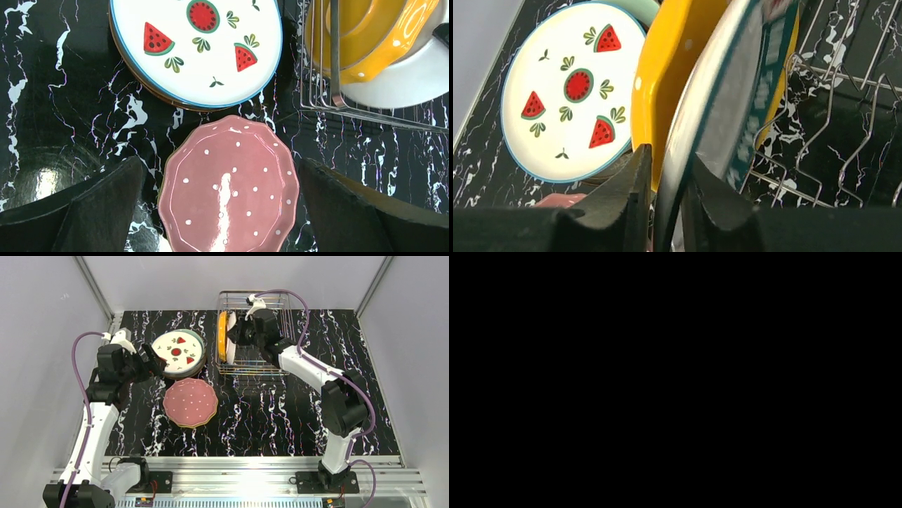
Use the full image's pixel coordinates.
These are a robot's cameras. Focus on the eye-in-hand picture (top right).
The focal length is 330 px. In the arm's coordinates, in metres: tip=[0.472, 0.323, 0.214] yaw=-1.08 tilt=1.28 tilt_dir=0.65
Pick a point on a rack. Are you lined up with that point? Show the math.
Rack: pixel (866, 81)
Where the gripper would land, going straight down: (763, 195)
Gap right in the picture ≈ 0.101 m
Gap up in the picture ≈ 0.080 m
Picture right, in the arm's axes = (cos(yaw), sin(yaw)) = (cos(-1.08), sin(-1.08)) = (0.471, -0.882)
Picture up, in the arm's axes = (-sin(yaw), cos(yaw)) = (0.882, 0.471)
Move = gap right · picture right + gap up · picture up = 0.101 · (0.471, -0.882) + 0.080 · (0.882, 0.471) = (0.118, -0.051) m
Target = tip + move = (0.472, 0.323) + (0.118, -0.051) = (0.590, 0.272) m
Distance to move = √(0.118² + (-0.051)²) = 0.129 m
Lined up (within 0.02 m)? 0.129 ≥ 0.02, so no
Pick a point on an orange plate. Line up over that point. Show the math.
Orange plate: pixel (678, 56)
Where the gripper would land, going straight down: (763, 195)
Gap right in the picture ≈ 0.011 m, ignoring height (the point only appears left of the landing spot because of the viewpoint)
Gap up in the picture ≈ 0.043 m
Picture right, in the arm's axes = (cos(yaw), sin(yaw)) = (cos(-1.08), sin(-1.08)) = (0.471, -0.882)
Picture up, in the arm's axes = (-sin(yaw), cos(yaw)) = (0.882, 0.471)
Move = gap right · picture right + gap up · picture up = 0.011 · (0.471, -0.882) + 0.043 · (0.882, 0.471) = (0.043, 0.011) m
Target = tip + move = (0.472, 0.323) + (0.043, 0.011) = (0.515, 0.334) m
Distance to move = √(0.043² + 0.011²) = 0.044 m
Already lined up (within 0.02 m)? 0.044 ≥ 0.02, so no
